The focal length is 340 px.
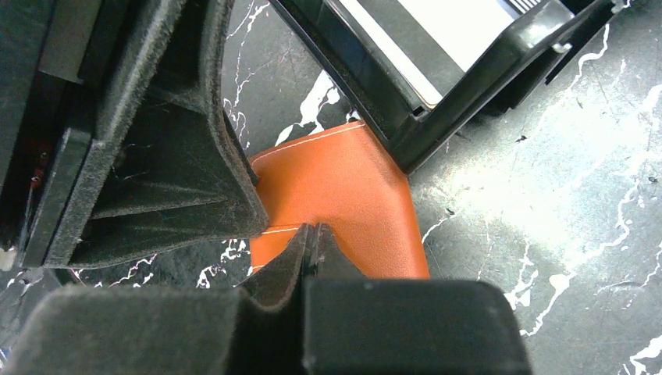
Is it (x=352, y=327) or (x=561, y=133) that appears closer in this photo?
(x=352, y=327)

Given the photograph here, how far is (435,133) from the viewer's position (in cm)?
11.2

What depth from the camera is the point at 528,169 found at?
0.491 feet

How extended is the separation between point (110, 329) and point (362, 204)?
12.6 cm

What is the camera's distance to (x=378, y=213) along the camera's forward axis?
149 mm

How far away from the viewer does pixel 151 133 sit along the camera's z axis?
97 millimetres

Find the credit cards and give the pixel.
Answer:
[468, 23]

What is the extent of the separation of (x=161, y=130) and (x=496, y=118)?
0.456ft

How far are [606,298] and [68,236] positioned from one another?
192 millimetres

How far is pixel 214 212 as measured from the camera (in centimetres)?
13.4

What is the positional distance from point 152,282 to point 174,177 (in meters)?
0.119

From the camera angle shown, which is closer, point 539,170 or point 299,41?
point 539,170

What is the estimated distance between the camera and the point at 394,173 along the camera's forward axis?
14.9cm

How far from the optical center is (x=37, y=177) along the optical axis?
8.8 centimetres

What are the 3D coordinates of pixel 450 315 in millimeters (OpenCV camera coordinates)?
(11, 12, 32)

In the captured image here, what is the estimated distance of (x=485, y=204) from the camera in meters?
0.154

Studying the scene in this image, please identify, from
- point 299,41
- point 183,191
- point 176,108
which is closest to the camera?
point 176,108

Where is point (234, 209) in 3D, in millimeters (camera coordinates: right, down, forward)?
(-40, 8, 138)
